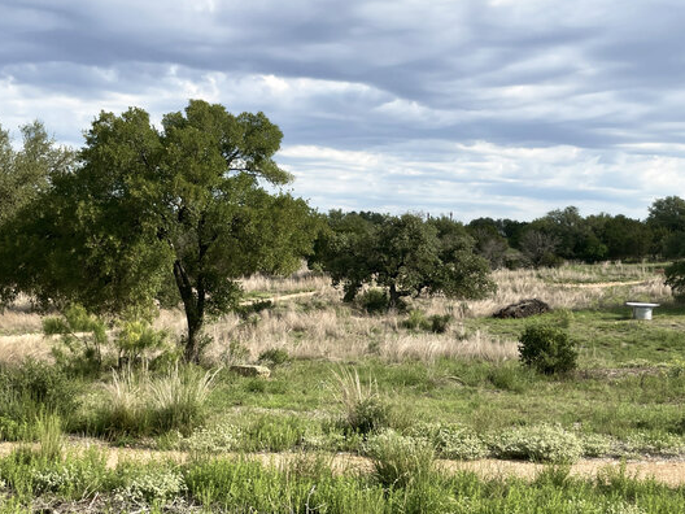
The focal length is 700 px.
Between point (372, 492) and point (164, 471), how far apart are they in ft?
6.61

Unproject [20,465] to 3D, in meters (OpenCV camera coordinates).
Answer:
(-2.98, 1.93, 6.52)

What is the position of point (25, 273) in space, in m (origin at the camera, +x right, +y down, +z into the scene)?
(-7.27, 0.38, 16.30)

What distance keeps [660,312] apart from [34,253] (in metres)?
26.0

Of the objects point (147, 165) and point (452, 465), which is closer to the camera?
point (452, 465)

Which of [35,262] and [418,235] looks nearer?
[35,262]

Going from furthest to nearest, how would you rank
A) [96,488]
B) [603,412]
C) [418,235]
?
[418,235] → [603,412] → [96,488]

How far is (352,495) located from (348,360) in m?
12.5

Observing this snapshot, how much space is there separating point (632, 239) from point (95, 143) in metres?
59.4

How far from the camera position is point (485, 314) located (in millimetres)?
30362

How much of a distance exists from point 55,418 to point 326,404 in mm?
5224

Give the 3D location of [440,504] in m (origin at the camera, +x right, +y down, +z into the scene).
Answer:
(0.81, 2.05, 5.69)

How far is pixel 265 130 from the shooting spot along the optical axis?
17157 millimetres

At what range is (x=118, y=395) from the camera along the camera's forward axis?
9.49 metres

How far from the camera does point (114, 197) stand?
15.5 metres

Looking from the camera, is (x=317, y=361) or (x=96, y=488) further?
(x=317, y=361)

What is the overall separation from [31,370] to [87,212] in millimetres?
5350

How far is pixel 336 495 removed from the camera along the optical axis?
575 centimetres

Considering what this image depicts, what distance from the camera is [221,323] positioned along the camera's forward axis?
24.2 metres

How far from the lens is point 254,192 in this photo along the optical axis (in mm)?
16352

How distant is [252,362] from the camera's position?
56.0ft

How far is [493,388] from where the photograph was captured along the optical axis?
582 inches

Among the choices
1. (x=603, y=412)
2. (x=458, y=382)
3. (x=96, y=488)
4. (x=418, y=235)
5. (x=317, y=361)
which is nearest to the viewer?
(x=96, y=488)
